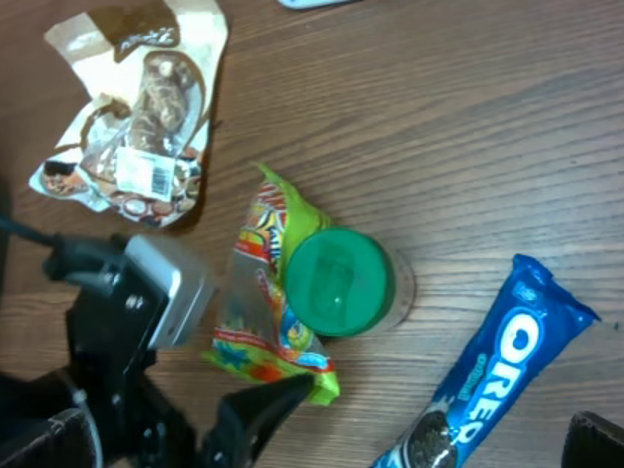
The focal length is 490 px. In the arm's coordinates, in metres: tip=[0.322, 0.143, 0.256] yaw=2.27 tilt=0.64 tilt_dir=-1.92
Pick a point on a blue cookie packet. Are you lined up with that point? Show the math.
Blue cookie packet: pixel (537, 318)
Going straight down, the gripper lands at: (458, 349)
Gap right in the picture ≈ 0.050 m
Gap up in the picture ≈ 0.022 m
Picture right, in the arm's axes = (cos(yaw), sin(yaw)) = (cos(2.27), sin(2.27)) = (-0.644, 0.765)
Picture up, in the arm's axes = (-sin(yaw), cos(yaw)) = (-0.765, -0.644)
Move = gap right × picture right + gap up × picture up = 0.050 × (-0.644, 0.765) + 0.022 × (-0.765, -0.644) = (-0.049, 0.024) m
Target = tip + move = (0.322, 0.143) + (-0.049, 0.024) = (0.273, 0.167) m
Distance to move = √((-0.049)² + 0.024²) = 0.055 m
Lined up (within 0.02 m)? 0.055 ≥ 0.02, so no
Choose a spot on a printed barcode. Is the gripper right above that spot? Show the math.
Printed barcode: pixel (161, 177)
Going straight down, the gripper lands at: (458, 349)
Gap right in the picture ≈ -0.245 m
Gap up in the picture ≈ 0.141 m
Picture right, in the arm's axes = (cos(yaw), sin(yaw)) = (cos(2.27), sin(2.27)) = (-0.644, 0.765)
Picture up, in the arm's axes = (-sin(yaw), cos(yaw)) = (-0.765, -0.644)
Move = gap right × picture right + gap up × picture up = -0.245 × (-0.644, 0.765) + 0.141 × (-0.765, -0.644) = (0.050, -0.278) m
Target = tip + move = (0.322, 0.143) + (0.050, -0.278) = (0.372, -0.135) m
Distance to move = √(0.050² + (-0.278)²) = 0.282 m
Lined up (within 0.02 m)? 0.282 ≥ 0.02, so no
